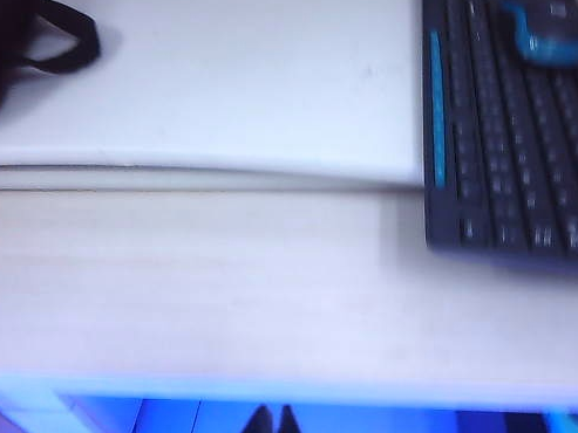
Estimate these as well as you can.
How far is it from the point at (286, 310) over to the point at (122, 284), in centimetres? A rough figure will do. Somewhere around 12 cm.
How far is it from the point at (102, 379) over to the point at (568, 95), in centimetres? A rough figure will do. Somewhere around 37 cm.
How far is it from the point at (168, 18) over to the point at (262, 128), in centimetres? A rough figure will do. Somewhere around 23 cm.
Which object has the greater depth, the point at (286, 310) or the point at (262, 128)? The point at (262, 128) is farther.
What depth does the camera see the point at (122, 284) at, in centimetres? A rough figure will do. The camera is 39 cm from the point at (122, 284).
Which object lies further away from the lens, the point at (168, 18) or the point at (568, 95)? The point at (168, 18) lies farther out.
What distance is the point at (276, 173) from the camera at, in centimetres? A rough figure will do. It's about 42 cm away.
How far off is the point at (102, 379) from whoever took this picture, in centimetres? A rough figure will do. Depth: 34 cm.
